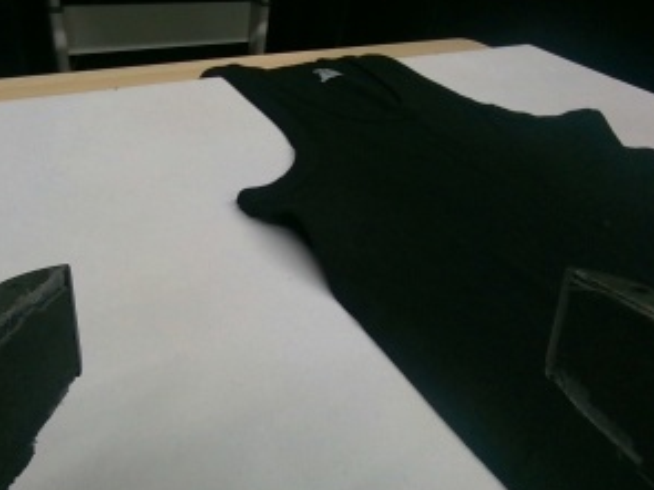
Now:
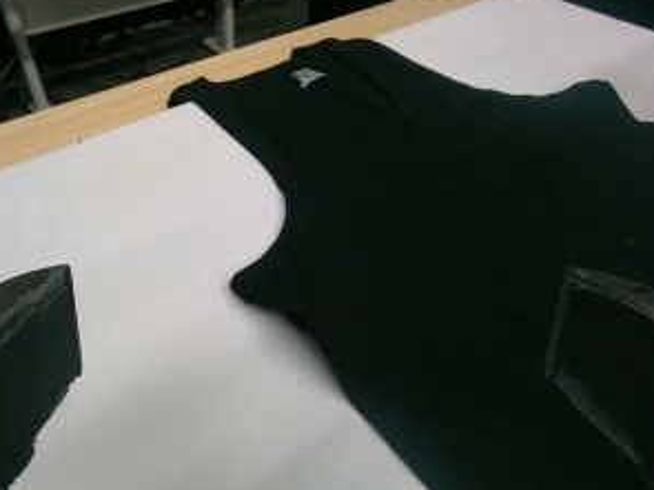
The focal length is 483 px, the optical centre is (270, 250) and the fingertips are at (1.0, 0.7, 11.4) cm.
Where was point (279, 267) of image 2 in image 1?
[284, 193]
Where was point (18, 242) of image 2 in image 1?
[47, 146]
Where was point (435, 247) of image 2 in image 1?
[429, 202]
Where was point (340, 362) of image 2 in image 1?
[329, 265]
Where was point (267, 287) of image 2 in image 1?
[270, 204]
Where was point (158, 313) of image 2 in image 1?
[166, 212]
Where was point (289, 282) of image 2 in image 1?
[291, 204]
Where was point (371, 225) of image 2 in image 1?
[371, 178]
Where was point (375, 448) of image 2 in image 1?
[357, 337]
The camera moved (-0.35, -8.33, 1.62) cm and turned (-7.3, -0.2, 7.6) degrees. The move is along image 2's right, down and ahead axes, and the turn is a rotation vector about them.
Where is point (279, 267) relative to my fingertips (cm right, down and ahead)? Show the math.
Match in image 1: (284, 193)
Lens distortion: small
With the camera's turn undone = (284, 193) rotated by (7.3, 0.2, -7.6) degrees = (274, 128)
Parallax in y = 128 - 267 = -139 px
Pixels from centre = 128 - 250 = -122 px
Depth = (focal length * move down - pixels from centre * move ahead) / parallax = (483 * (-8.33) - (-122) * 1.62) / (-139) = (-4023.39 - (-197.64)) / (-139) = -3825.75 / (-139) = 27.5 cm
Right of the camera = (x - centre x) * depth / focal length = (279 - 270) * 27.5 / 483 = 0.5 cm
Down from the camera = (y - centre y) * depth / focal length = (267 - 250) * 27.5 / 483 = 1.0 cm
Offset = (right, down, depth) - fingertips = (0.5, 1.0, 27.5) - (1.0, 0.7, 11.4) = (-0.5, 0.3, 16.1) cm
Would closing now pinch that exact spot? no
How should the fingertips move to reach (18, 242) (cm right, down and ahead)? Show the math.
Match in image 1: (47, 146)
Lens distortion: small
With the camera's turn undone = (47, 146) rotated by (7.3, 0.2, -7.6) degrees = (26, 112)
Parallax in y = 112 - 242 = -130 px
Pixels from centre = 112 - 250 = -138 px
Depth = (focal length * move down - pixels from centre * move ahead) / parallax = (483 * (-8.33) - (-138) * 1.62) / (-130) = (-4023.39 - (-223.56)) / (-130) = -3799.83 / (-130) = 29.2 cm
Right of the camera = (x - centre x) * depth / focal length = (18 - 270) * 29.2 / 483 = -15.2 cm
Down from the camera = (y - centre y) * depth / focal length = (242 - 250) * 29.2 / 483 = -0.5 cm
Offset = (right, down, depth) - fingertips = (-15.2, -0.5, 29.2) - (1.0, 0.7, 11.4) = (-16.2, -1.2, 17.8) cm
Would closing now pinch that exact spot? no
